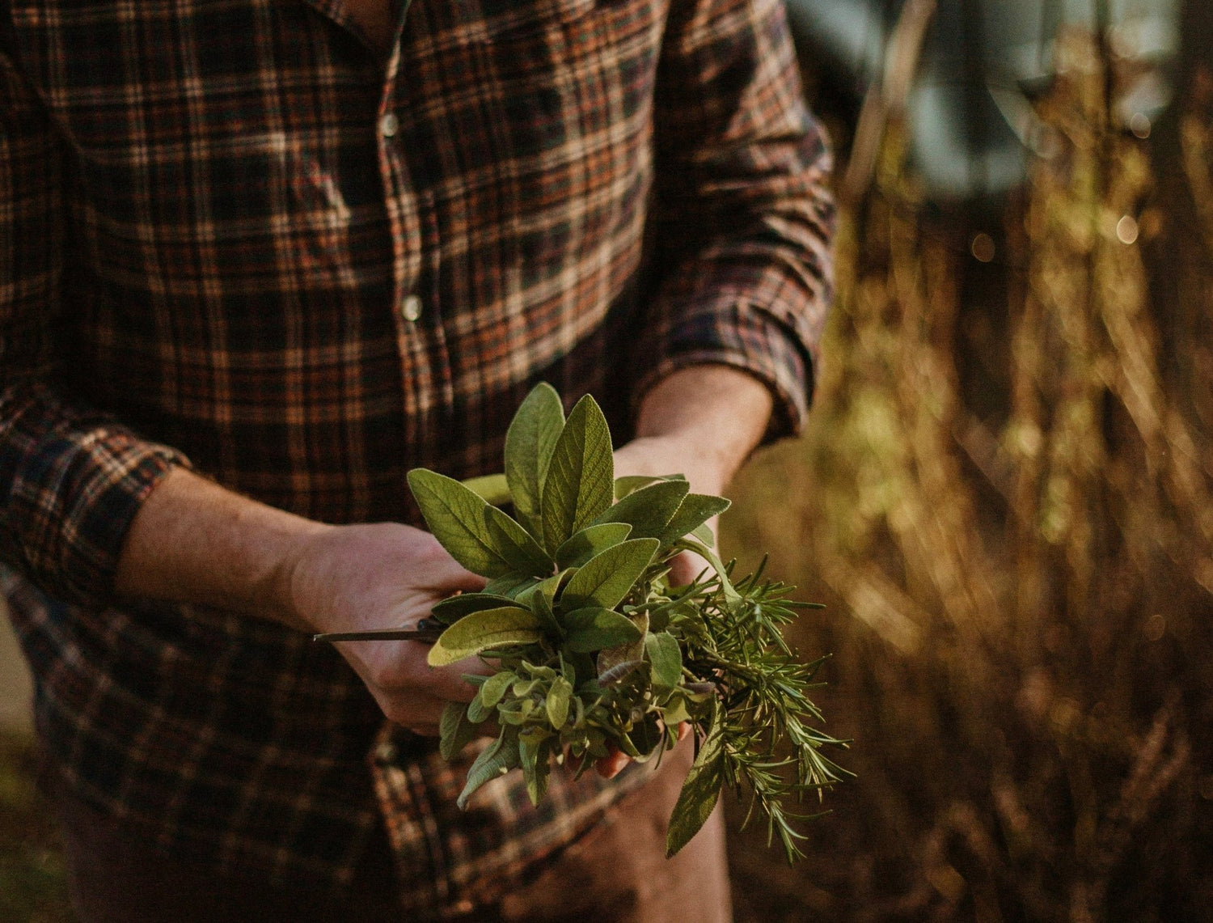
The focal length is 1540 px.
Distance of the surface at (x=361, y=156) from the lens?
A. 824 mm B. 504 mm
A
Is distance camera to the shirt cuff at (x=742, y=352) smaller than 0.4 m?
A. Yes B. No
B
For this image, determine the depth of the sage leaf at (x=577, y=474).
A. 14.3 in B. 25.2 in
B
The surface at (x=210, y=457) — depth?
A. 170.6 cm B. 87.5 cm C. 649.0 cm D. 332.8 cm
B
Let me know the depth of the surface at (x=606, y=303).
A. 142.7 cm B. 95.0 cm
B
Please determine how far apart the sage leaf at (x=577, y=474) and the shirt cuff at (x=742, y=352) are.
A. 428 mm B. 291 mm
B
